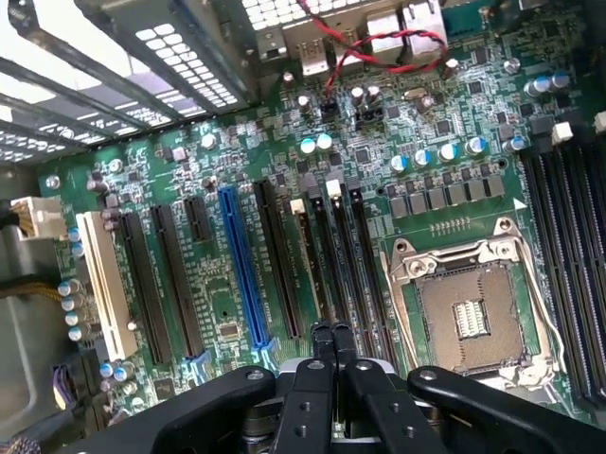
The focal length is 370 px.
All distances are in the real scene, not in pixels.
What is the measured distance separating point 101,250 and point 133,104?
3.36 inches

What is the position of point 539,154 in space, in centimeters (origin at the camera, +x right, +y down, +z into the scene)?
(12.4, -4.0, 19.3)

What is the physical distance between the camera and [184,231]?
0.217 m

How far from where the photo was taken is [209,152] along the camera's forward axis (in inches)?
8.43

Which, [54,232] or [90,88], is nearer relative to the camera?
[90,88]

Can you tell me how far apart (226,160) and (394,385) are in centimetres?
15.4

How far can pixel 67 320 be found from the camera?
21.6 cm

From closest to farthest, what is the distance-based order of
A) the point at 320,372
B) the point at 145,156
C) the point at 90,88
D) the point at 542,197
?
the point at 320,372 < the point at 90,88 < the point at 542,197 < the point at 145,156

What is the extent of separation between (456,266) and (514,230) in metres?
0.036

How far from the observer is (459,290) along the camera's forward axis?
202 millimetres

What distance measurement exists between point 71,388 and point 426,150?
8.94 inches

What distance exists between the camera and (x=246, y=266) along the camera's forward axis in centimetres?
20.4

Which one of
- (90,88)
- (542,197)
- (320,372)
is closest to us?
(320,372)

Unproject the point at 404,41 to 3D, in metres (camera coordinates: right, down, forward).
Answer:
(0.049, -0.091, 0.176)

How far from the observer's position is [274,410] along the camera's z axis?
9.9cm

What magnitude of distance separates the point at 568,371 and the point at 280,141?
201 millimetres

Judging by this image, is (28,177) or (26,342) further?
(28,177)

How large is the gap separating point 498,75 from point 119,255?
236 mm

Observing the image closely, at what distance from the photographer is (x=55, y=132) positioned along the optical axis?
0.186 m

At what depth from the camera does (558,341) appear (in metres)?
0.194

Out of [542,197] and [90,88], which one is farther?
[542,197]

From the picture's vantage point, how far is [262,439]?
97 mm

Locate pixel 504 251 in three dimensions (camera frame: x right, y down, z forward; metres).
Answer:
(0.107, 0.010, 0.196)
